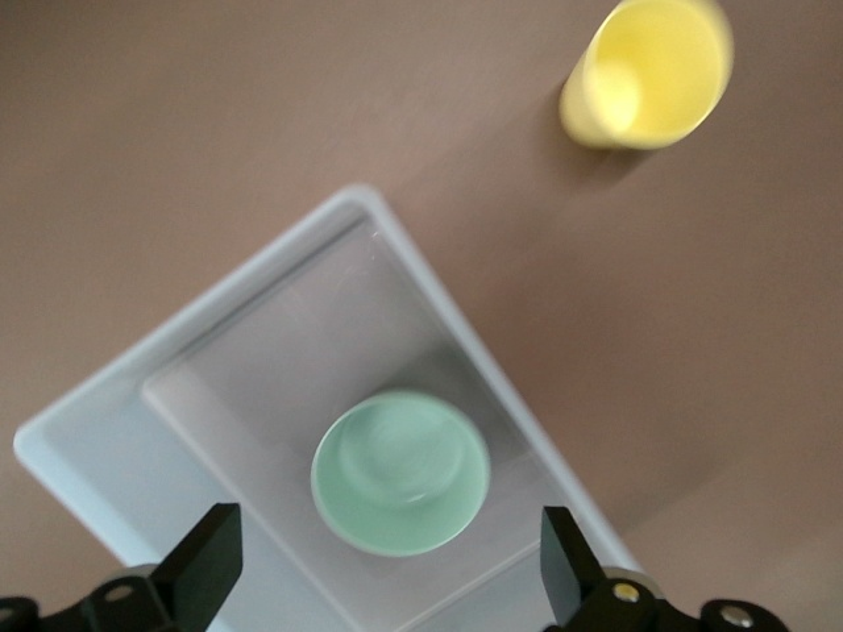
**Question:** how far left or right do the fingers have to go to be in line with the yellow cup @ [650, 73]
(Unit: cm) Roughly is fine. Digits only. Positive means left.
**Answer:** -15

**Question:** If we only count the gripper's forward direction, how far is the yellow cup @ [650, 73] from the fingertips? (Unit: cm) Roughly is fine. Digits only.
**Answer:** 18

